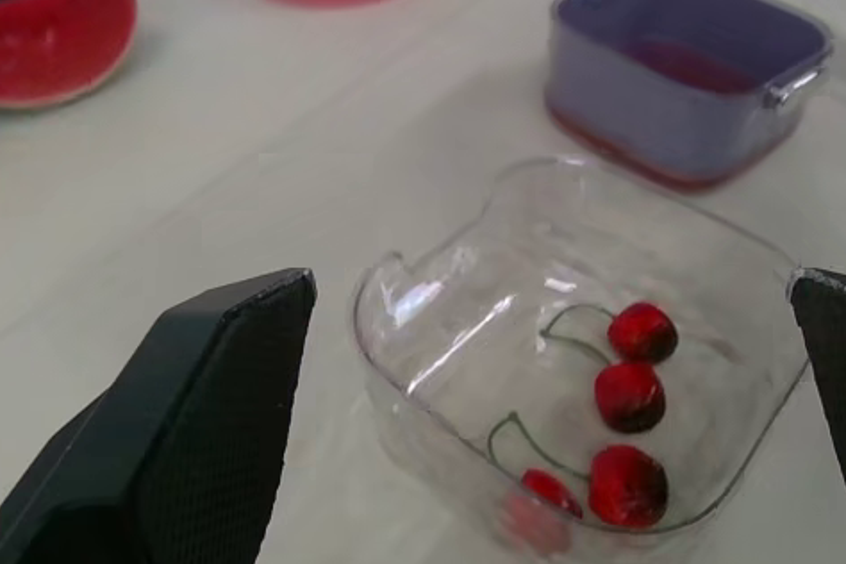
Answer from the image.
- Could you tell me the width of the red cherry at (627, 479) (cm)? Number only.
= 2.9
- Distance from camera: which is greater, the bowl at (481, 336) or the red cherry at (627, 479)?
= bowl
